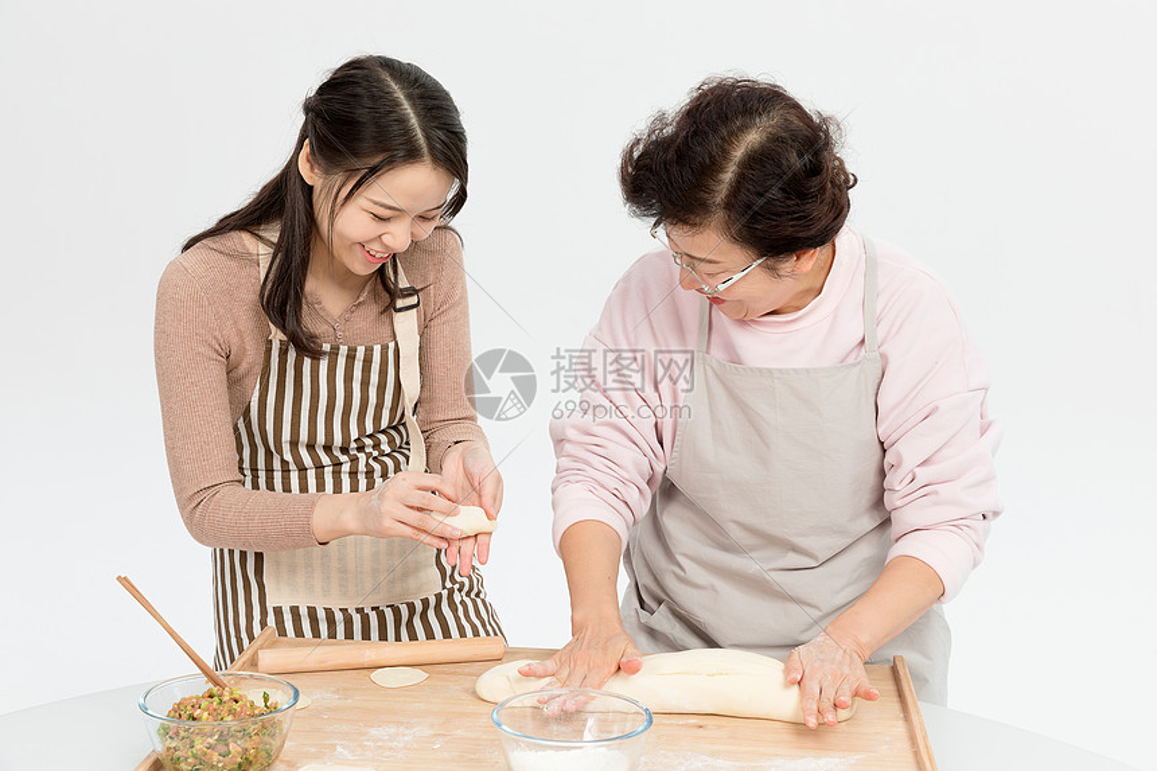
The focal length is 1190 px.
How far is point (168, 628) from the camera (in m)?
1.461
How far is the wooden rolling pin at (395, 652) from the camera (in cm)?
170.3
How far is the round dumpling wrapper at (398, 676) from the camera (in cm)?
166.1
